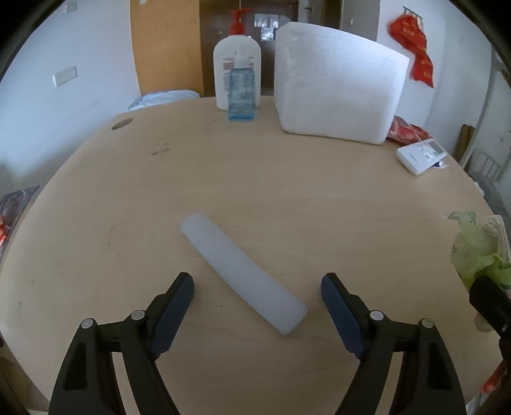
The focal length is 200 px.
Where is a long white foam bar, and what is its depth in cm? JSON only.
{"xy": [241, 271], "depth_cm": 12.1}
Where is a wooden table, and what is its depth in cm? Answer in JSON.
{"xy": [287, 191], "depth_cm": 17.7}
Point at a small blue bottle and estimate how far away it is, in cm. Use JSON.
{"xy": [241, 93], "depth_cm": 24.7}
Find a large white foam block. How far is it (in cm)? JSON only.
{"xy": [338, 83], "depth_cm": 18.4}
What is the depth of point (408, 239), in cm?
14.3
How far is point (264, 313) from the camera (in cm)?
10.7
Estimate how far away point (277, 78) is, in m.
0.267
